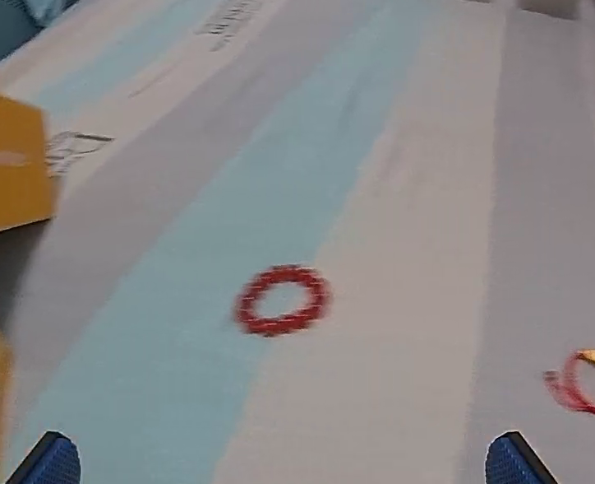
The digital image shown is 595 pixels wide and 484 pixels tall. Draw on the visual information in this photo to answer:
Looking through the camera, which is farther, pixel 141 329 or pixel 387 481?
pixel 141 329

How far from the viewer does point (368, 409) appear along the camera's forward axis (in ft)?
1.080

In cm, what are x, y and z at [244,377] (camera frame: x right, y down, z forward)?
(-3.8, 9.6, 35.1)

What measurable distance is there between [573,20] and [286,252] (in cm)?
91.8

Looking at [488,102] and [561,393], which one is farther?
[488,102]

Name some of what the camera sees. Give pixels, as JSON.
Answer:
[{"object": "beaded bracelet", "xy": [283, 301]}, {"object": "cord bracelet", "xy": [594, 393]}]

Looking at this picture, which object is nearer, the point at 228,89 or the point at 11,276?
the point at 11,276

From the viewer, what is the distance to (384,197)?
52.1cm

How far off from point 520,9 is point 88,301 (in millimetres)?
1034

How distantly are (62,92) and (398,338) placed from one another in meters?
0.705

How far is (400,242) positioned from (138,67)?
60.5 cm

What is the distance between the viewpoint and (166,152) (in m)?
0.601

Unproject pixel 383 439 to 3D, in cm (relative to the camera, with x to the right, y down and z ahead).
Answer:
(5.7, 12.8, 31.1)

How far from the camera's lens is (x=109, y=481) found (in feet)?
0.942

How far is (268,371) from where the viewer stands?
0.356 metres

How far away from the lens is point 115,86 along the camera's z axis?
775mm

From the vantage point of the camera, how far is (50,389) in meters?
0.339

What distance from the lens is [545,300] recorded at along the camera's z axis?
403 millimetres
